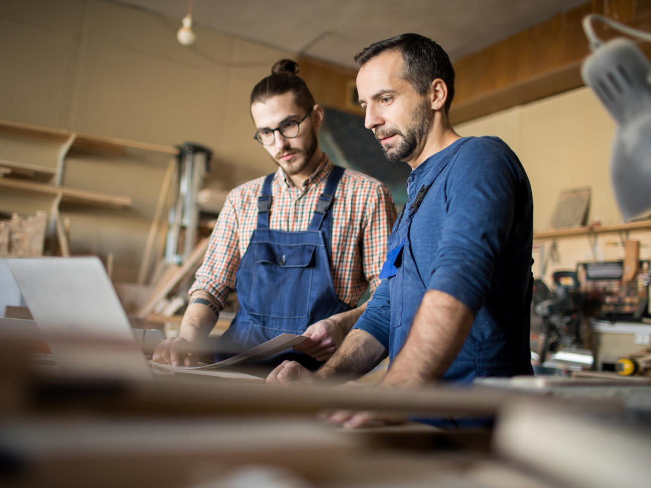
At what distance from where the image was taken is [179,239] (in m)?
4.88

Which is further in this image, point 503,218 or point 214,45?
point 214,45

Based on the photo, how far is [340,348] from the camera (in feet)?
4.53

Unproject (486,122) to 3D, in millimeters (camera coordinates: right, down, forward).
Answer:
(1710, -1286, 5856)

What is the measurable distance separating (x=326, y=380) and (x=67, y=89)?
4603 mm

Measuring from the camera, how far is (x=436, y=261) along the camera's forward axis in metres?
0.94

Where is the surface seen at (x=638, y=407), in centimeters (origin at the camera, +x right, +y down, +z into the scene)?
(32, 17, 56)

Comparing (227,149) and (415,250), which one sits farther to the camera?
(227,149)

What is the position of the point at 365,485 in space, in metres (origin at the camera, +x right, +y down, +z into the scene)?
(0.03, 0.18, 0.40)

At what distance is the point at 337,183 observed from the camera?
193 centimetres

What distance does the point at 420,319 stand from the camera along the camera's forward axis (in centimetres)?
89

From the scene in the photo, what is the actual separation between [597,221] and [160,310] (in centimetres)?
358

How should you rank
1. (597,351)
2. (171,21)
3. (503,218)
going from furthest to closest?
(171,21) → (597,351) → (503,218)

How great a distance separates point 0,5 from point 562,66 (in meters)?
4.69

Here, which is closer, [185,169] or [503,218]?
[503,218]

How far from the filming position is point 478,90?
5460mm

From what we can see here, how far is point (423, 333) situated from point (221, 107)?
5036 millimetres

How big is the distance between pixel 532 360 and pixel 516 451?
4262mm

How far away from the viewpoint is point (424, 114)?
1.32 metres

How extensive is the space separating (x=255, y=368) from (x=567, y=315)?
3660 mm

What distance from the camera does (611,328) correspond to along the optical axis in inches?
172

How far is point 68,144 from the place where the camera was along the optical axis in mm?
4674

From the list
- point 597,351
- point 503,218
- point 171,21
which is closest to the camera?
point 503,218
